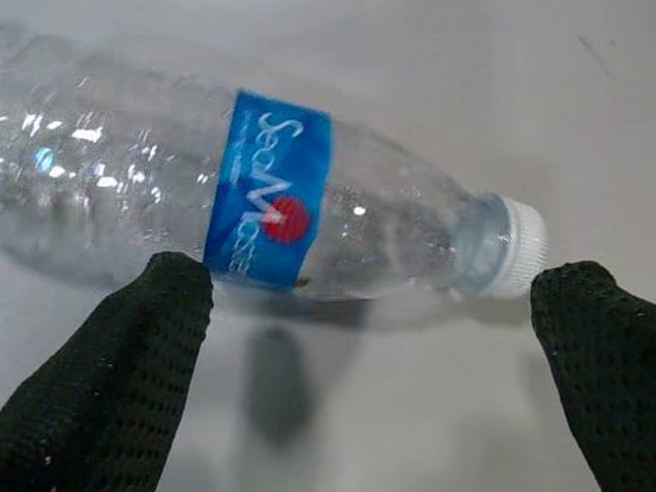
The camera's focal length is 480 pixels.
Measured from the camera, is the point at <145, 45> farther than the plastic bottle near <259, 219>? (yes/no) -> yes
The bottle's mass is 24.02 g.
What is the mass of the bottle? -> 24.02 g
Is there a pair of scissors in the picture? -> No, there are no scissors in view.
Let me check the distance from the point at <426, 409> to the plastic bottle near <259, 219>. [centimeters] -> 7.8 centimetres
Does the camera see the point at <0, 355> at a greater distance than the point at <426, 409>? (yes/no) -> no
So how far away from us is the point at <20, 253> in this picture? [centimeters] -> 12.9 centimetres
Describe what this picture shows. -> A clear plastic bottle with a blue label and a white cap lies on its side on a pale surface, with two dark textured gripper fingers at the lower corners.
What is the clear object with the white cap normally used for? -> Holding drinks
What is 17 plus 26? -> 17 plus 26 is 43.
